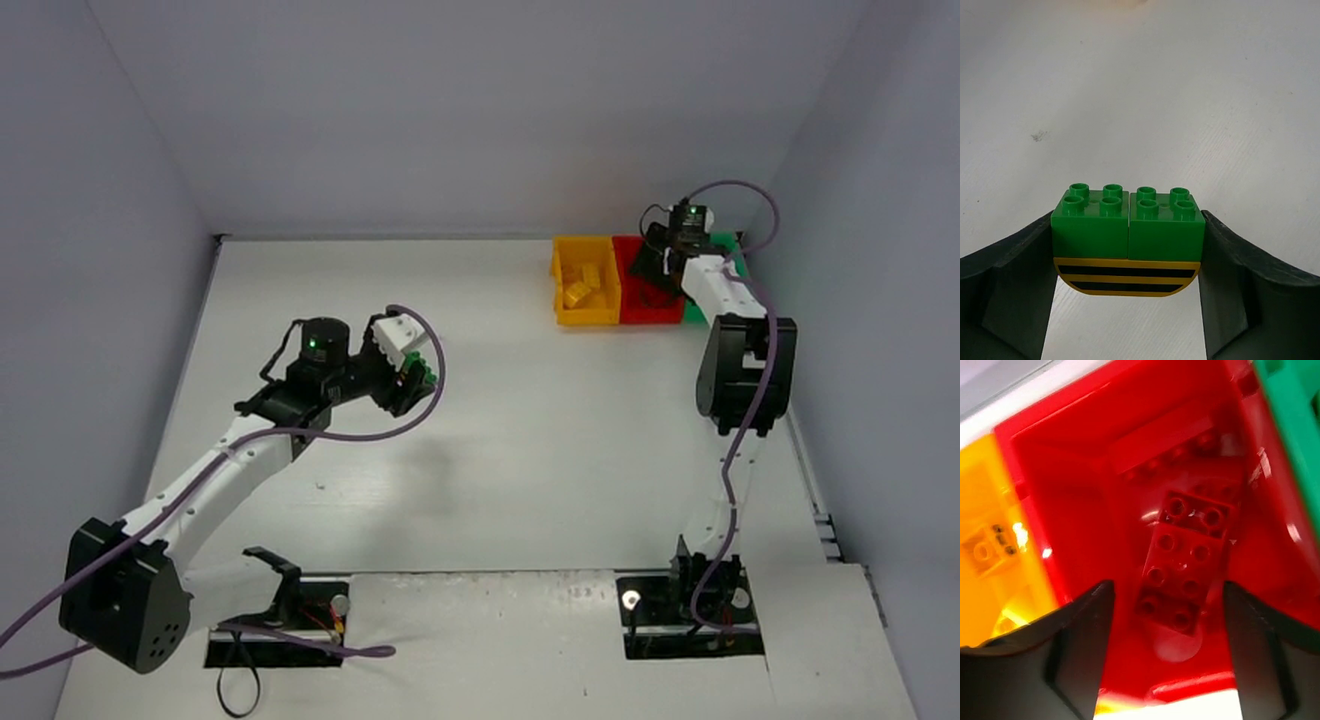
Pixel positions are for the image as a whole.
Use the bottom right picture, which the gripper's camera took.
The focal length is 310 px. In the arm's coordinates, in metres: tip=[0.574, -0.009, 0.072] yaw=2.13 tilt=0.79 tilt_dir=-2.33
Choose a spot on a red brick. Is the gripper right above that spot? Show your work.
Red brick: pixel (1181, 569)
Spot straight below the gripper: (1176, 578)
Offset right in the image ≈ 0.003 m
Offset up in the image ≈ 0.004 m
Image right, in the arm's axes = (cos(yaw), sin(yaw)) = (cos(2.13), sin(2.13)) = (-0.531, 0.848)
Image up, in the arm's axes = (-sin(yaw), cos(yaw)) = (-0.848, -0.531)
Move = offset right * image right + offset up * image up = 0.003 * (-0.531, 0.848) + 0.004 * (-0.848, -0.531) = (-0.005, 0.000) m
Goal = tip + move = (0.574, -0.009) + (-0.005, 0.000) = (0.569, -0.009) m
Length of the move = sqrt((-0.005)^2 + 0.000^2) = 0.005 m
Lined up (within 0.02 m)? 0.005 < 0.02, so yes
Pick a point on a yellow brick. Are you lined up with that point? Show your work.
Yellow brick: pixel (992, 546)
Spot straight below the gripper: (1176, 578)
Offset right in the image ≈ -0.149 m
Offset up in the image ≈ 0.013 m
Image right, in the arm's axes = (cos(yaw), sin(yaw)) = (cos(2.13), sin(2.13)) = (-0.531, 0.848)
Image up, in the arm's axes = (-sin(yaw), cos(yaw)) = (-0.848, -0.531)
Move = offset right * image right + offset up * image up = -0.149 * (-0.531, 0.848) + 0.013 * (-0.848, -0.531) = (0.068, -0.133) m
Goal = tip + move = (0.574, -0.009) + (0.068, -0.133) = (0.642, -0.142) m
Length of the move = sqrt(0.068^2 + (-0.133)^2) = 0.149 m
Lined up (within 0.02 m)? 0.149 >= 0.02, so no
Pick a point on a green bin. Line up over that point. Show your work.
Green bin: pixel (1309, 492)
Spot straight below the gripper: (1176, 578)
Offset right in the image ≈ 0.059 m
Offset up in the image ≈ 0.042 m
Image right, in the arm's axes = (cos(yaw), sin(yaw)) = (cos(2.13), sin(2.13)) = (-0.531, 0.848)
Image up, in the arm's axes = (-sin(yaw), cos(yaw)) = (-0.848, -0.531)
Move = offset right * image right + offset up * image up = 0.059 * (-0.531, 0.848) + 0.042 * (-0.848, -0.531) = (-0.067, 0.028) m
Goal = tip + move = (0.574, -0.009) + (-0.067, 0.028) = (0.507, 0.019) m
Length of the move = sqrt((-0.067)^2 + 0.028^2) = 0.073 m
Already lined up (within 0.02 m)? 0.073 >= 0.02, so no
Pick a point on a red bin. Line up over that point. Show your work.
Red bin: pixel (1077, 461)
Spot straight below the gripper: (1176, 578)
Offset right in the image ≈ -0.061 m
Offset up in the image ≈ 0.068 m
Image right, in the arm's axes = (cos(yaw), sin(yaw)) = (cos(2.13), sin(2.13)) = (-0.531, 0.848)
Image up, in the arm's axes = (-sin(yaw), cos(yaw)) = (-0.848, -0.531)
Move = offset right * image right + offset up * image up = -0.061 * (-0.531, 0.848) + 0.068 * (-0.848, -0.531) = (-0.025, -0.088) m
Goal = tip + move = (0.574, -0.009) + (-0.025, -0.088) = (0.549, -0.097) m
Length of the move = sqrt((-0.025)^2 + (-0.088)^2) = 0.091 m
Already lined up (within 0.02 m)? 0.091 >= 0.02, so no
